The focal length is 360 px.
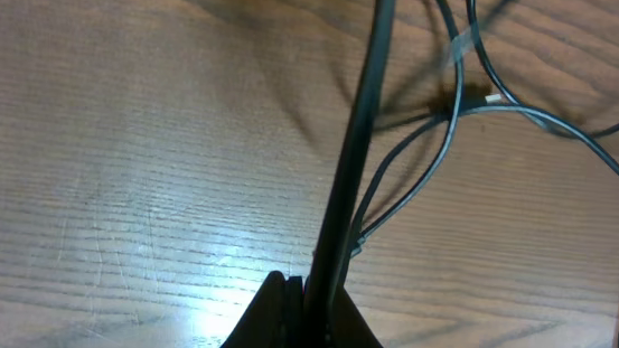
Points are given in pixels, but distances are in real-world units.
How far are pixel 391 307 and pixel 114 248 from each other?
0.186m

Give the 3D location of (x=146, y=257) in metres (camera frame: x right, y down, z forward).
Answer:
(-0.098, 0.050, 0.216)

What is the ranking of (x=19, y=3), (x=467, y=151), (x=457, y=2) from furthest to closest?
(x=467, y=151) → (x=457, y=2) → (x=19, y=3)

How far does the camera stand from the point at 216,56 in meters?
0.201

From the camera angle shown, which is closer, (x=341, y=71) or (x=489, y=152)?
(x=341, y=71)

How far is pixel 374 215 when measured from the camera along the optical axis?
242mm

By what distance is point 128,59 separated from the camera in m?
0.192

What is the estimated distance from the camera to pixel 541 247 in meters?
0.279

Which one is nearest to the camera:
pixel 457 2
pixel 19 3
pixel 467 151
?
pixel 19 3

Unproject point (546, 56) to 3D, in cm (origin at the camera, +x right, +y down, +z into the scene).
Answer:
(16.2, -8.0, 24.7)

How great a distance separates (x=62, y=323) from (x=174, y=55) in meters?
0.171

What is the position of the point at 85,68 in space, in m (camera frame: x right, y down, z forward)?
(-0.119, -0.056, 0.188)

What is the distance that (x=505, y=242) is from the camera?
10.64 inches

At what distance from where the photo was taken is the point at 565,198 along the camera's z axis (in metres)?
0.275

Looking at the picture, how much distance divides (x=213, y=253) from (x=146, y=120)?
0.290 ft

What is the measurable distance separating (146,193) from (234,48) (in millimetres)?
97

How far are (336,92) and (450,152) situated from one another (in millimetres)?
90

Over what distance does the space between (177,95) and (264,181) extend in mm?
70

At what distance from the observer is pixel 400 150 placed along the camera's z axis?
0.236m

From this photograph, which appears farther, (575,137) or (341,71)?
(575,137)

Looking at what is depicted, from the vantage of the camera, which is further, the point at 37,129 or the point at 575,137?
the point at 575,137

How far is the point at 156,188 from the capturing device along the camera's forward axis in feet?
0.685

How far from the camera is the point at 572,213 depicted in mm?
279
